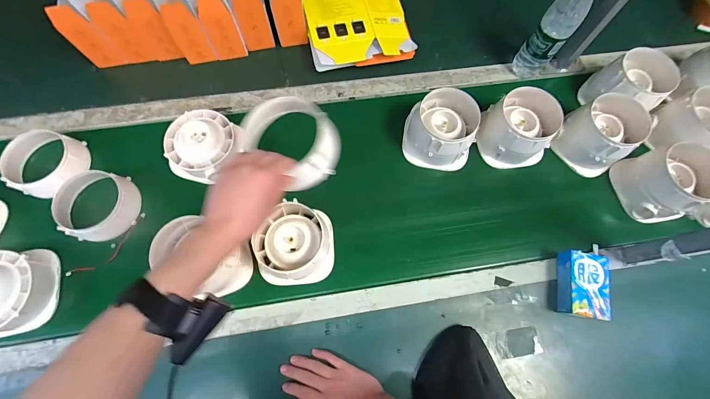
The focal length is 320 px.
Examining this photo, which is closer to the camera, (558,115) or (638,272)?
(558,115)

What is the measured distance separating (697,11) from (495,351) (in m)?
0.979

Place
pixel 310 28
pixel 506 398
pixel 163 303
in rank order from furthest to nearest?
1. pixel 310 28
2. pixel 506 398
3. pixel 163 303

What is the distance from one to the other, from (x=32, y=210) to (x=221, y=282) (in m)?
0.425

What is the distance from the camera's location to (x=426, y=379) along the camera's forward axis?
50.7 cm

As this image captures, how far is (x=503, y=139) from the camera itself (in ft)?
1.949

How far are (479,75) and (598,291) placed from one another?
1.588 ft

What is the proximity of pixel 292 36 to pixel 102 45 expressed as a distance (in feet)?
1.236

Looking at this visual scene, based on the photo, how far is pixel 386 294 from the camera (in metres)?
0.560

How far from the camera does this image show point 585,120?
60.0 centimetres

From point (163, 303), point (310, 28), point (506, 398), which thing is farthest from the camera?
point (310, 28)

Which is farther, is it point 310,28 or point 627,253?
point 310,28

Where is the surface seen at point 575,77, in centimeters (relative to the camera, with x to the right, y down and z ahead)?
(50.6, -28.1, 72.9)

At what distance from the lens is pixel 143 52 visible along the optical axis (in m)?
0.662

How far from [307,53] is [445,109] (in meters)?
0.332

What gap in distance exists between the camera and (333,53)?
658 mm

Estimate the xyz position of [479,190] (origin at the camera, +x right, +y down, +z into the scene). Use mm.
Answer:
(271, -21, 691)

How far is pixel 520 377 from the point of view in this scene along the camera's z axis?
1.723 feet

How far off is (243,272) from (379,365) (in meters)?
0.284

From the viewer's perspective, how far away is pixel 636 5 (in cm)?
90.0

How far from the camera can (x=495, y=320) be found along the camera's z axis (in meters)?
0.546

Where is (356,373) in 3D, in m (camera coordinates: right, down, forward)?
(0.002, 0.275, 0.502)
